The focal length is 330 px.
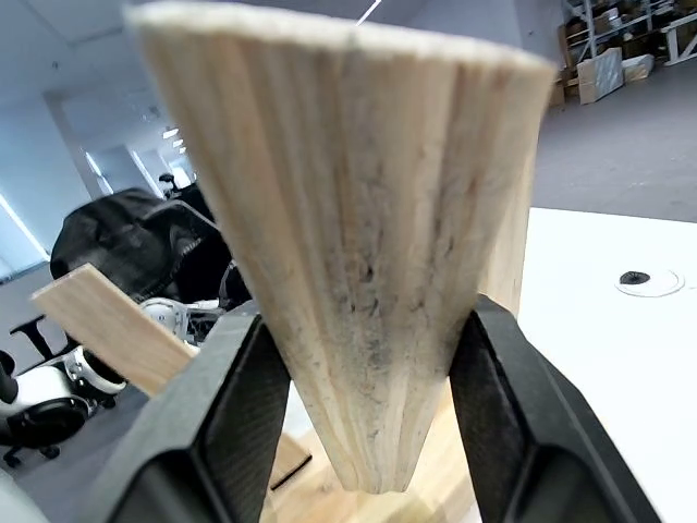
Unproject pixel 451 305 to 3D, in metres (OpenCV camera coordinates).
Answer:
(0.019, 0.005, 0.065)

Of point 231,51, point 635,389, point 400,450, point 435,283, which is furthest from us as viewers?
point 635,389

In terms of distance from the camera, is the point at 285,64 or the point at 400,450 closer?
the point at 285,64

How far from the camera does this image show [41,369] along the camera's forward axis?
0.391 metres

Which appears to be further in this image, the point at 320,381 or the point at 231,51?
the point at 320,381

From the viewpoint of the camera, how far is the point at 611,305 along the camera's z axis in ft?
1.085

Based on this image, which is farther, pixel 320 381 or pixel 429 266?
pixel 320 381

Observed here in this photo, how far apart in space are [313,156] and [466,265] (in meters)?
0.033

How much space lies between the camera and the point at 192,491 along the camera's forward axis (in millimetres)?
53

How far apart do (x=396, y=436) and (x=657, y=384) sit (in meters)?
0.260

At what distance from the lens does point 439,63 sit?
0.137ft

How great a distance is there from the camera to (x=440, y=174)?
0.051 metres

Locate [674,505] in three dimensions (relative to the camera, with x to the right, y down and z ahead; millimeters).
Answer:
(182, 130, 182)

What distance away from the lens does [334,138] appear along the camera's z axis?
0.152 ft

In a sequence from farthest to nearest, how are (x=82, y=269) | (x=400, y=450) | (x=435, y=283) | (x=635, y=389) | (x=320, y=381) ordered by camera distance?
(x=635, y=389) → (x=82, y=269) → (x=400, y=450) → (x=320, y=381) → (x=435, y=283)

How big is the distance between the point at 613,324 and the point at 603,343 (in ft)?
0.092

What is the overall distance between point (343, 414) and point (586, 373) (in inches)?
10.83

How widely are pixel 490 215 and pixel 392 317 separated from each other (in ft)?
0.083

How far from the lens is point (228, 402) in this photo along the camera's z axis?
56mm

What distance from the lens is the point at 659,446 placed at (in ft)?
0.694

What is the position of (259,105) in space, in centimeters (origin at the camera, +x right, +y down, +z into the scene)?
(-1.3, -2.3, 4.4)

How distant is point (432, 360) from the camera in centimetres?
7.6
